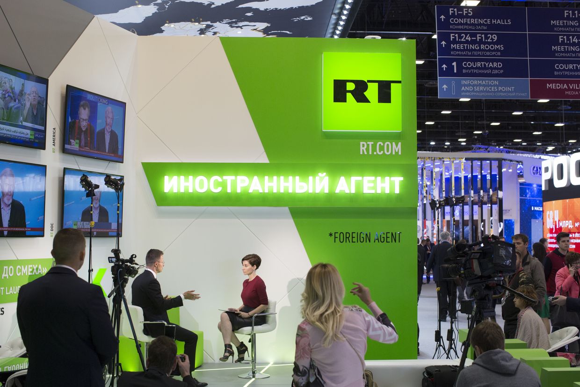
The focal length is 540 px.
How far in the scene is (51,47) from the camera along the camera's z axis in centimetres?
494

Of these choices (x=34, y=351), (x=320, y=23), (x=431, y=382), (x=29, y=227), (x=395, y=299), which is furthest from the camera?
(x=320, y=23)

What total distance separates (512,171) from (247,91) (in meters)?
13.0

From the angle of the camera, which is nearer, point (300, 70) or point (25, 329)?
point (25, 329)

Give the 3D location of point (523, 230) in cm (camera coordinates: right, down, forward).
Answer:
(750, 120, 1742)

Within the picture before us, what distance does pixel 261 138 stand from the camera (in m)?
6.04

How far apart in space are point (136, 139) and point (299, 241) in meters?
2.14

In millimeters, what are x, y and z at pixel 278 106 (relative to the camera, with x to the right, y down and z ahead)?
(-128, -972, 6062)

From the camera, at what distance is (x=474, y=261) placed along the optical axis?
3.81 m

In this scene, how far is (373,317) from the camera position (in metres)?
2.53

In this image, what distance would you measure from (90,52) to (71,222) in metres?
1.72

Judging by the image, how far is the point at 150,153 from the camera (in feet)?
19.8

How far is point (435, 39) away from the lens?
13.9m

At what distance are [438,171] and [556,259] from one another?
1057cm

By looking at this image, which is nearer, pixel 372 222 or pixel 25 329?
pixel 25 329

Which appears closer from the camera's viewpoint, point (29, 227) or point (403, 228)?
point (29, 227)

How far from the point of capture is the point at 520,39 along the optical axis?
23.5 ft

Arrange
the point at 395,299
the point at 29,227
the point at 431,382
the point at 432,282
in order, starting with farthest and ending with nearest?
the point at 432,282 → the point at 395,299 → the point at 29,227 → the point at 431,382

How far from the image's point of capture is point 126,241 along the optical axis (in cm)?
590

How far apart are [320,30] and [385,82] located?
325 centimetres

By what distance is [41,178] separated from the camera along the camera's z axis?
482cm

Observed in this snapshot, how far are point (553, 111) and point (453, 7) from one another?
1410 cm

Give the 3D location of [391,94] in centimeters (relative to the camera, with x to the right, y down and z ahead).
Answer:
(112, -110, 600)
